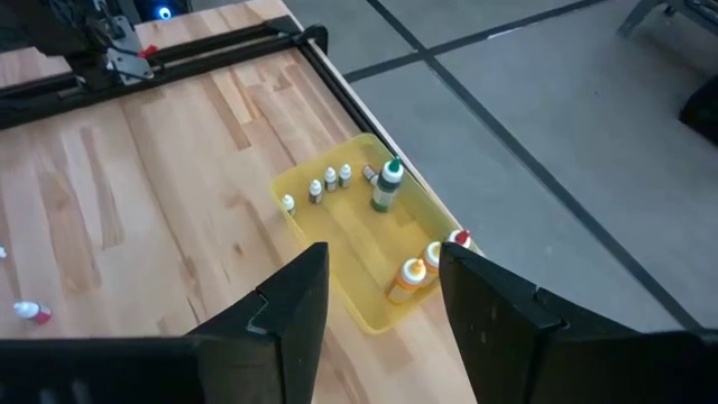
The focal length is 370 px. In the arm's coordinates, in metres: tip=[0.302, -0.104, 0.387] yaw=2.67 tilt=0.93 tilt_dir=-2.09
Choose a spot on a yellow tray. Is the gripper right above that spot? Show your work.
Yellow tray: at (375, 239)
Going straight down, the gripper lands at: (344, 389)
Gap right in the picture ≈ 0.042 m
Gap up in the picture ≈ 0.204 m
Picture right, in the arm's axes = (cos(yaw), sin(yaw)) = (cos(2.67), sin(2.67)) = (-0.891, 0.454)
Picture up, in the arm's axes = (-sin(yaw), cos(yaw)) = (-0.454, -0.891)
Move = gap right × picture right + gap up × picture up = 0.042 × (-0.891, 0.454) + 0.204 × (-0.454, -0.891) = (-0.130, -0.163) m
New position = tip + move = (0.302, -0.104) + (-0.130, -0.163) = (0.172, -0.267) m
Distance to move = √((-0.130)² + (-0.163)²) = 0.208 m
Lined up (within 0.02 m)? 0.208 ≥ 0.02, so no
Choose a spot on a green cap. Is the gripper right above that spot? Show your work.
Green cap: at (395, 164)
Going straight down, the gripper lands at: (344, 389)
Gap right in the picture ≈ 0.060 m
Gap up in the picture ≈ 0.265 m
Picture right, in the arm's axes = (cos(yaw), sin(yaw)) = (cos(2.67), sin(2.67)) = (-0.891, 0.454)
Picture up, in the arm's axes = (-sin(yaw), cos(yaw)) = (-0.454, -0.891)
Move = gap right × picture right + gap up × picture up = 0.060 × (-0.891, 0.454) + 0.265 × (-0.454, -0.891) = (-0.174, -0.209) m
New position = tip + move = (0.302, -0.104) + (-0.174, -0.209) = (0.128, -0.313) m
Distance to move = √((-0.174)² + (-0.209)²) = 0.272 m
Lined up (within 0.02 m)? 0.272 ≥ 0.02, so no
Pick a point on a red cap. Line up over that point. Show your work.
Red cap: at (465, 235)
Going straight down, the gripper lands at: (344, 389)
Gap right in the picture ≈ 0.143 m
Gap up in the picture ≈ 0.165 m
Picture right, in the arm's axes = (cos(yaw), sin(yaw)) = (cos(2.67), sin(2.67)) = (-0.891, 0.454)
Picture up, in the arm's axes = (-sin(yaw), cos(yaw)) = (-0.454, -0.891)
Move = gap right × picture right + gap up × picture up = 0.143 × (-0.891, 0.454) + 0.165 × (-0.454, -0.891) = (-0.202, -0.082) m
New position = tip + move = (0.302, -0.104) + (-0.202, -0.082) = (0.100, -0.186) m
Distance to move = √((-0.202)² + (-0.082)²) = 0.218 m
Lined up before moving (within 0.02 m)? 0.218 ≥ 0.02, so no
